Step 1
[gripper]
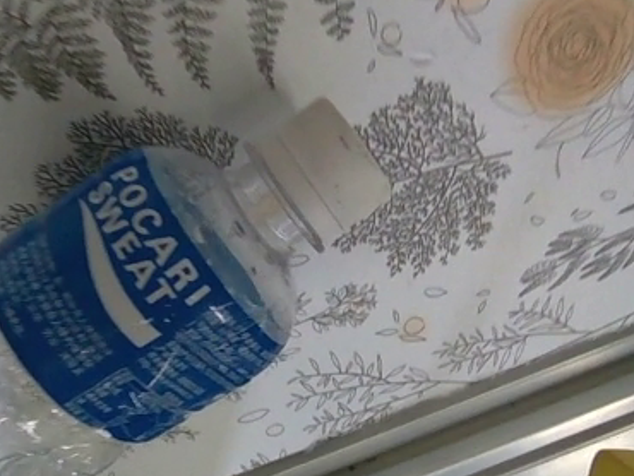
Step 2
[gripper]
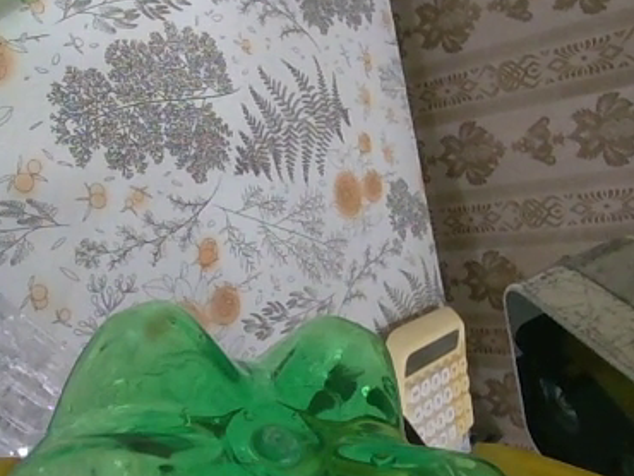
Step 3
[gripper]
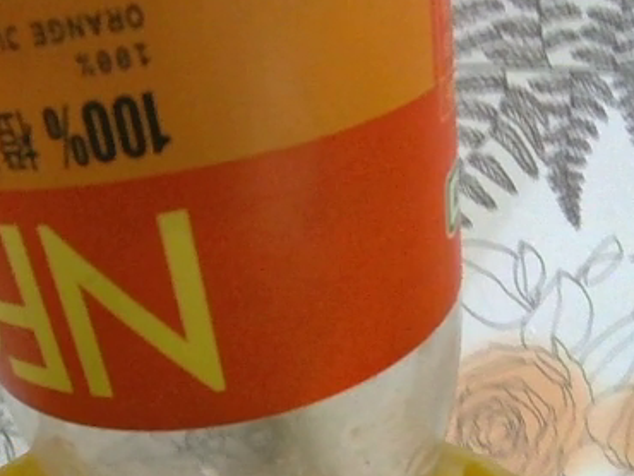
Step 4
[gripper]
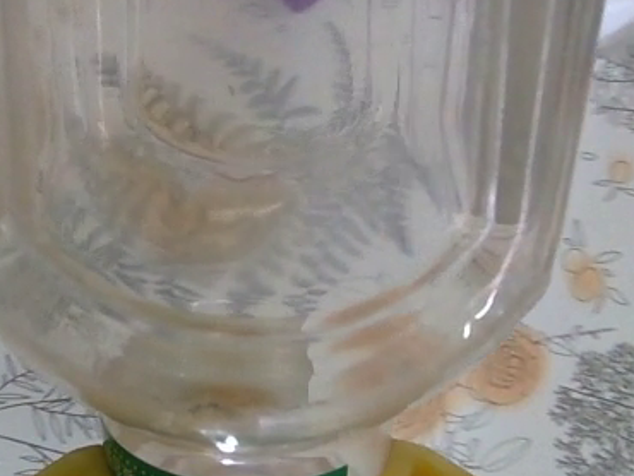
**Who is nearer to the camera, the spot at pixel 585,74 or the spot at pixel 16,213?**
The spot at pixel 16,213.

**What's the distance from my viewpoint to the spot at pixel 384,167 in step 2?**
0.637 m.

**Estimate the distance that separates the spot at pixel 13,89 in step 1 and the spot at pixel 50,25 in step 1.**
0.020 m.

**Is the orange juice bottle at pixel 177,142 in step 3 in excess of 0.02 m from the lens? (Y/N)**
Y.

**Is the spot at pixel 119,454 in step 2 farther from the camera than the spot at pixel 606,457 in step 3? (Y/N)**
N.

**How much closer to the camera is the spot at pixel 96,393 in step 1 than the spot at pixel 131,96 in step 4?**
0.055 m.

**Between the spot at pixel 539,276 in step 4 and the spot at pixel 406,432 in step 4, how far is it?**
0.072 m.

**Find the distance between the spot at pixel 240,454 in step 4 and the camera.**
0.072 m.

